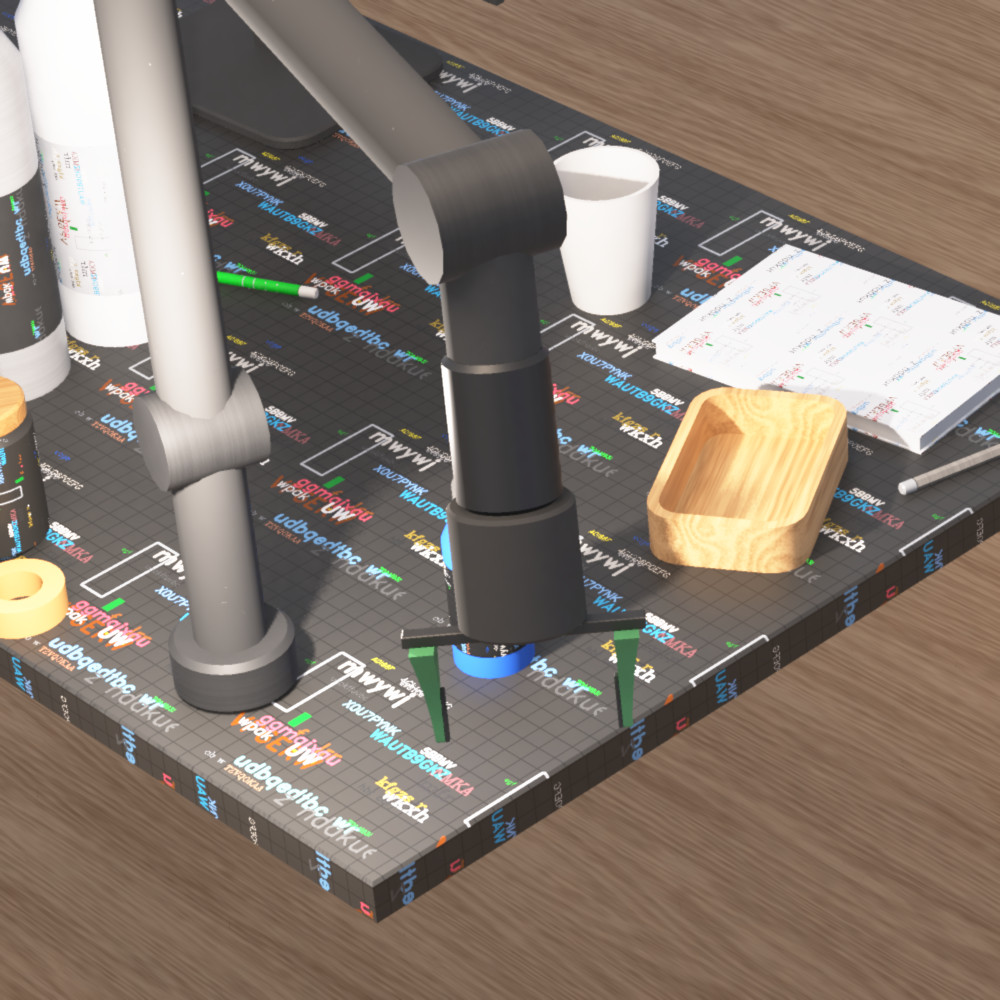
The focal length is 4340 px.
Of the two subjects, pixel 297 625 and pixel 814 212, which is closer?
pixel 297 625

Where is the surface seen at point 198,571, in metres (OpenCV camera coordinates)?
(-0.177, 0.042, 2.542)

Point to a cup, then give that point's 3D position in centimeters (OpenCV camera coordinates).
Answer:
(609, 227), at (7.3, -18.1, 287.7)

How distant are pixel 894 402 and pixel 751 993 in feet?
3.262

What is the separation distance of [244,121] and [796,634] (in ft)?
2.487

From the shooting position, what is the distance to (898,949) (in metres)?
3.682

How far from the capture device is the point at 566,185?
115.17 inches

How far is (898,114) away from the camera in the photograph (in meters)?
4.897

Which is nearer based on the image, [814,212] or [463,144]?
[463,144]

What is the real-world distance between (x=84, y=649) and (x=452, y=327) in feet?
2.289

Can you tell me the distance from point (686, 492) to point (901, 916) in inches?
42.32

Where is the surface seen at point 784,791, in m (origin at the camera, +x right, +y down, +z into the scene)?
(0.254, 0.261, 3.877)

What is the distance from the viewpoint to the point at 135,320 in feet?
9.625

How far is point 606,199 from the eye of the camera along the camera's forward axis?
9.650 feet

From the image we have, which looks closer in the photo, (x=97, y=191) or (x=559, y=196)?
(x=559, y=196)

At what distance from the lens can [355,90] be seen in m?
2.059

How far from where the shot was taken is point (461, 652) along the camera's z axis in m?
2.588

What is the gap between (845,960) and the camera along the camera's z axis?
144.72 inches
